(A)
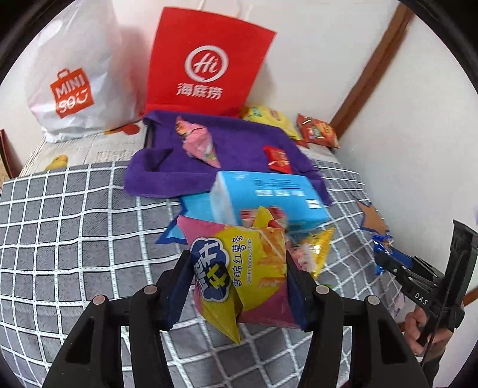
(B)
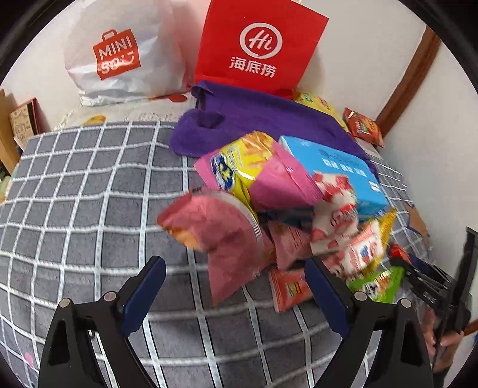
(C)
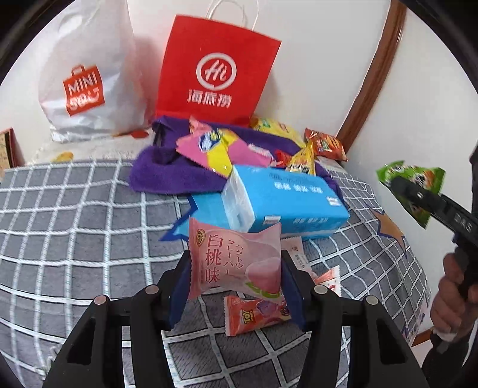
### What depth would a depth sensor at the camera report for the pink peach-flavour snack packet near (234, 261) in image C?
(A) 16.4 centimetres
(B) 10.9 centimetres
(B)

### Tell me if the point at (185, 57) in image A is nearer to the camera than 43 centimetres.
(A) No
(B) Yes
(B)

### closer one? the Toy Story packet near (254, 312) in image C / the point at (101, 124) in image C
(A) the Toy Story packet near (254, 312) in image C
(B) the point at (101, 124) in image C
(A)

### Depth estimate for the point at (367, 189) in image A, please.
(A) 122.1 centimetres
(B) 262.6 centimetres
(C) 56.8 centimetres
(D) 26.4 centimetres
(C)

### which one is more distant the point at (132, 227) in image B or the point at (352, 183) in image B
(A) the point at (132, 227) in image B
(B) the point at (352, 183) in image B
(B)

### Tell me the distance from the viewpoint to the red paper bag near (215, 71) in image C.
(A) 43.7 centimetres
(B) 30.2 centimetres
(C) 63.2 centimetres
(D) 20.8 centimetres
(B)

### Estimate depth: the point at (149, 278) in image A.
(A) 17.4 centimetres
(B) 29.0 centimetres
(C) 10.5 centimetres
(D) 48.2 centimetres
(A)

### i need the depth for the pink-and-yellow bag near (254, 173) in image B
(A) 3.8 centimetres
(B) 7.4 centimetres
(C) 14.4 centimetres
(C)

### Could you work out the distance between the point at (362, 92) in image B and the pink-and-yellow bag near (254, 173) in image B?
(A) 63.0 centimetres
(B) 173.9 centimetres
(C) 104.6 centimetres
(A)

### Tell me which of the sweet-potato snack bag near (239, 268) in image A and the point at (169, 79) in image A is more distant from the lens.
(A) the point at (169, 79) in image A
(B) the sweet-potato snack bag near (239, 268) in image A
(A)

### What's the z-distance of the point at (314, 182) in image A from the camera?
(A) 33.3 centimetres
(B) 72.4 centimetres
(A)

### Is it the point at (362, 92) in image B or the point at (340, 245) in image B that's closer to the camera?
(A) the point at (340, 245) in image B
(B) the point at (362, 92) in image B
(A)

